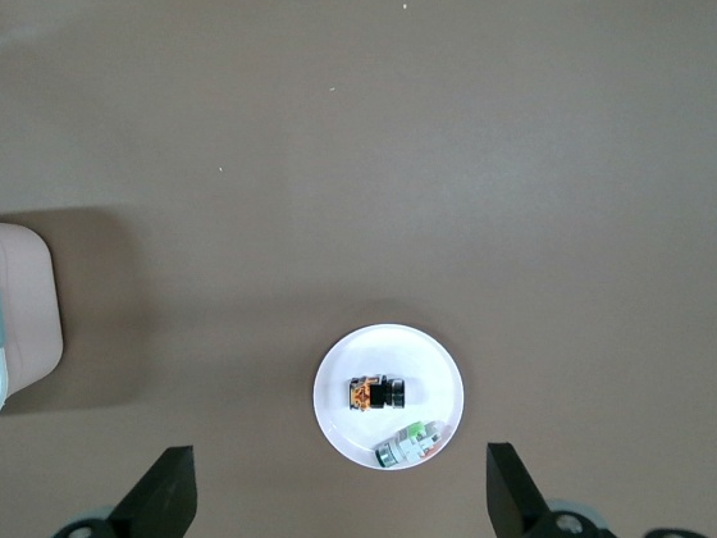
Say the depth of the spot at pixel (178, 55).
I'd say 60.6 centimetres.
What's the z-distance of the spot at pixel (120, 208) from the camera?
Around 62.6 centimetres.
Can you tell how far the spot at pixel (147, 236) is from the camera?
It's roughly 62.6 centimetres from the lens.
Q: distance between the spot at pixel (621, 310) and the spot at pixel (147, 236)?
~59.5 centimetres
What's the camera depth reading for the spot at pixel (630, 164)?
Its depth is about 58.2 centimetres.
